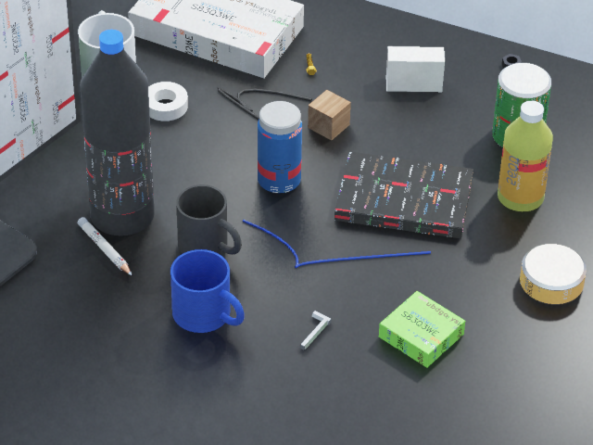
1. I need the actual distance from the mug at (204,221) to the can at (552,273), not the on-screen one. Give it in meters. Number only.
0.46
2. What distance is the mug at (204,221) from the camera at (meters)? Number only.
2.61
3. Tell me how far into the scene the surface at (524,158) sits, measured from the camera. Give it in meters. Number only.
2.67
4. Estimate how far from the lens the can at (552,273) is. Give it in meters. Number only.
2.61
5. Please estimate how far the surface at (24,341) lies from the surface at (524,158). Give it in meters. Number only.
0.71
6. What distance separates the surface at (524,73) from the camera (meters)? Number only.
2.78
